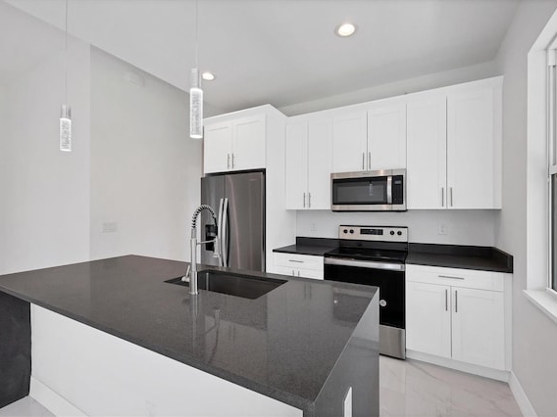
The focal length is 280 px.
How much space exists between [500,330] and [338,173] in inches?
72.6

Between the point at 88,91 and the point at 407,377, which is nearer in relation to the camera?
the point at 407,377

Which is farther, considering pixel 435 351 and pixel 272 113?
pixel 272 113

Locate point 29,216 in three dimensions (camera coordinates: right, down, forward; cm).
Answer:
(-346, 11, 394)

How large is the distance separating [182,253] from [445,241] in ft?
11.8

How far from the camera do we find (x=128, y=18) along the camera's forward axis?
207 cm

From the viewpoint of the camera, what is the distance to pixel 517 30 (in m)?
1.96

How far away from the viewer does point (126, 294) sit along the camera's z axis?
4.39 ft

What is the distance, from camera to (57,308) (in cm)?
115

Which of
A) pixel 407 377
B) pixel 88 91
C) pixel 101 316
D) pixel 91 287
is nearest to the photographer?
pixel 101 316

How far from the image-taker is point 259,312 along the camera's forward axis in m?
1.12

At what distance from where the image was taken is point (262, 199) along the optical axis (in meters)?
2.98

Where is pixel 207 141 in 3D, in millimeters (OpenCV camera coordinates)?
(-877, -831, 3490)

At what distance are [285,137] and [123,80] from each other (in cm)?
224

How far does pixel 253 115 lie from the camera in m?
3.12

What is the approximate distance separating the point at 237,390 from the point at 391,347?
6.18 ft

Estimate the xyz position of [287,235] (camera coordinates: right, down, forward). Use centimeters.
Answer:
(11, 32, 340)

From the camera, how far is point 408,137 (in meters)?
2.66

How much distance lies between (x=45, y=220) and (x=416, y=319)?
4469 mm

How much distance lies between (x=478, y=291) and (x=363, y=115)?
185cm

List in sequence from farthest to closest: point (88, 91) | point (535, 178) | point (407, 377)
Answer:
1. point (88, 91)
2. point (407, 377)
3. point (535, 178)

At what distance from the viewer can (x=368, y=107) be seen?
2.83 metres
